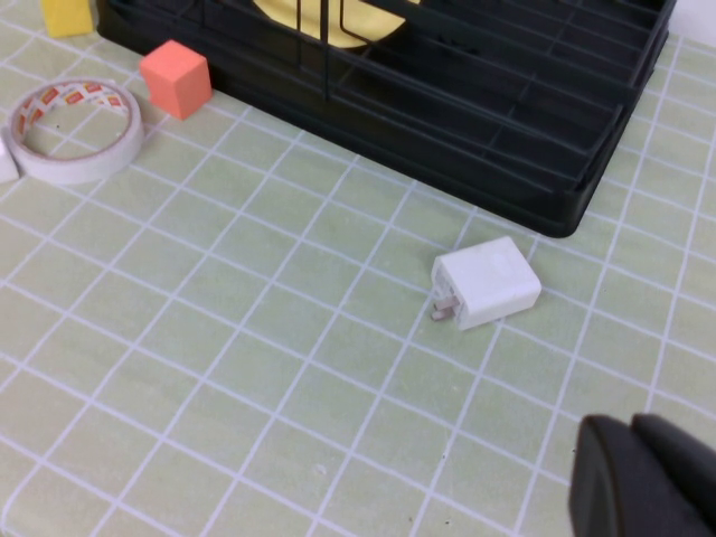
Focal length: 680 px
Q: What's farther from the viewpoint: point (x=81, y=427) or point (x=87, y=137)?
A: point (x=87, y=137)
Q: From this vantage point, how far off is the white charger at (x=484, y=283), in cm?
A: 43.4 cm
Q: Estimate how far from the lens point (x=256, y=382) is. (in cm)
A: 41.2 cm
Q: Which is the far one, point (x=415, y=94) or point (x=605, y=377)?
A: point (x=415, y=94)
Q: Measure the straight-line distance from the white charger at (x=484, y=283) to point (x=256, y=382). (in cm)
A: 15.7 cm
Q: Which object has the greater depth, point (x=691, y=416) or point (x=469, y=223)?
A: point (x=469, y=223)
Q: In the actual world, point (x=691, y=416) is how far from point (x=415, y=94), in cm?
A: 30.2 cm
